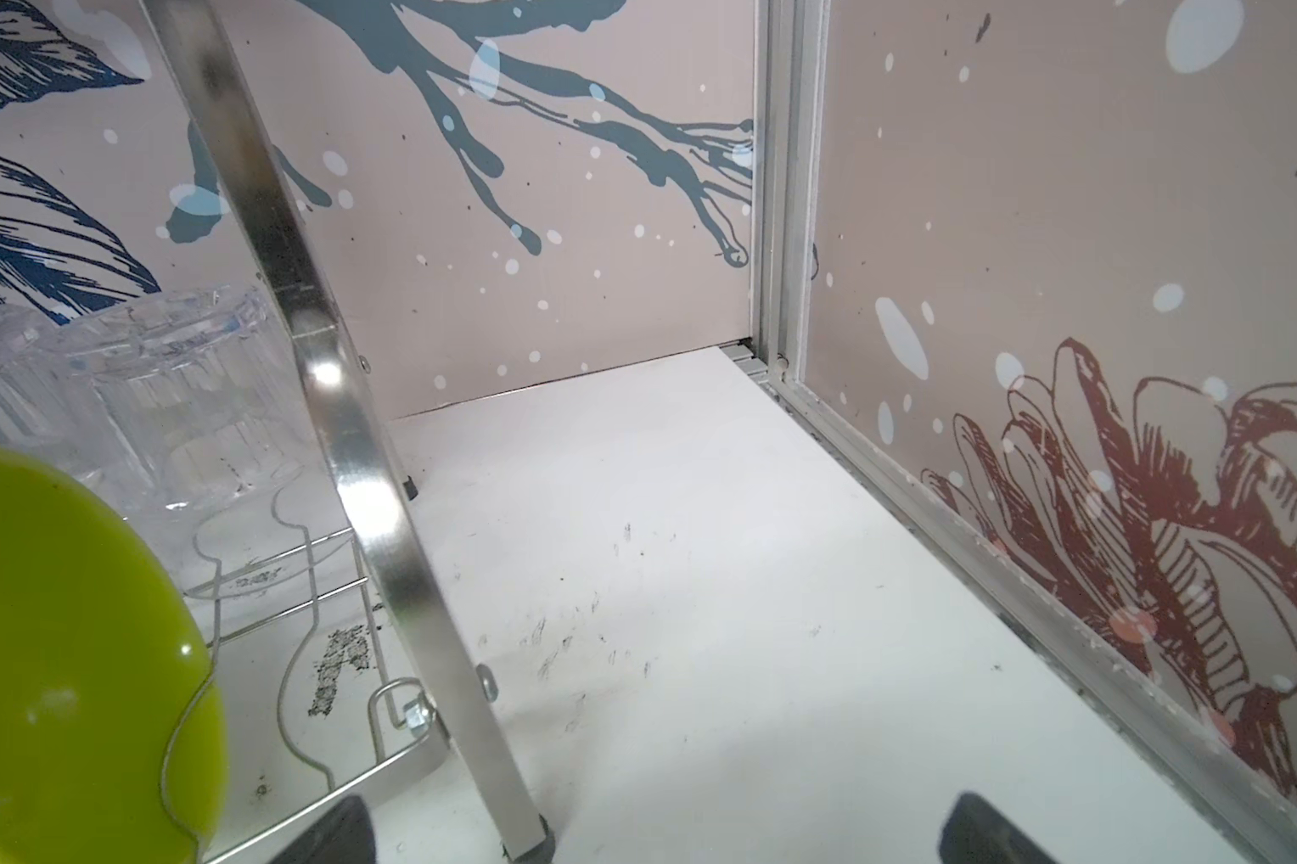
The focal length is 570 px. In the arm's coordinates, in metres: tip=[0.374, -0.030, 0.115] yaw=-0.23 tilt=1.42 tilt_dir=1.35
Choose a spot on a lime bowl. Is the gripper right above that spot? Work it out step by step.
Lime bowl: at (26, 666)
Going straight down, the gripper lands: below the picture
Offset right in the picture ≈ -0.167 m
Offset up in the picture ≈ 0.052 m
Picture right, in the arm's axes = (cos(yaw), sin(yaw)) = (cos(-0.23), sin(-0.23)) = (0.974, -0.228)
Picture up, in the arm's axes = (-sin(yaw), cos(yaw)) = (0.228, 0.974)
Move = offset right × picture right + offset up × picture up = -0.167 × (0.974, -0.228) + 0.052 × (0.228, 0.974) = (-0.151, 0.089) m
New position = tip + move = (0.374, -0.030) + (-0.151, 0.089) = (0.223, 0.059) m
Length of the move = √((-0.151)² + 0.089²) = 0.175 m
Lined up (within 0.02 m)? 0.175 ≥ 0.02, so no
